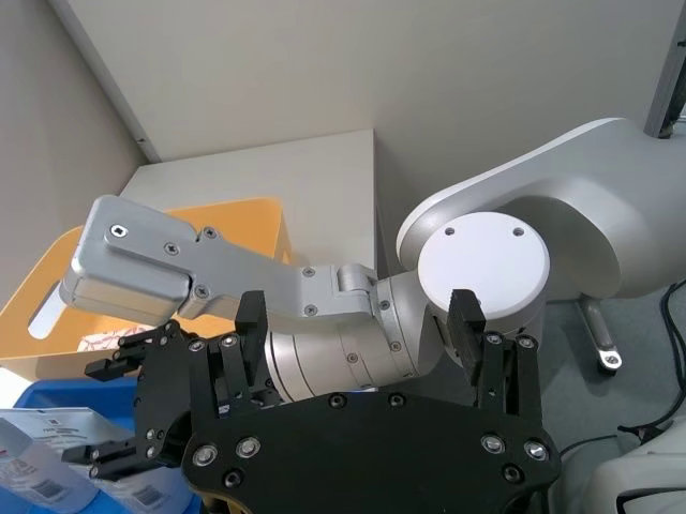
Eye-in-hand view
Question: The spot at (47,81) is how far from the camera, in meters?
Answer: Roughly 0.638 m.

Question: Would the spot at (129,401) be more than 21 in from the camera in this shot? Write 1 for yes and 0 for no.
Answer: 0

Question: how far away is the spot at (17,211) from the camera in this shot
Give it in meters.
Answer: Roughly 0.575 m.

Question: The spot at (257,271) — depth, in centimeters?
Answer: Roughly 17.7 cm.

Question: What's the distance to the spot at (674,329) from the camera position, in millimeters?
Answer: Roughly 1273 mm.

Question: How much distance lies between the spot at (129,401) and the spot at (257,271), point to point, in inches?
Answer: Roughly 13.0 in.

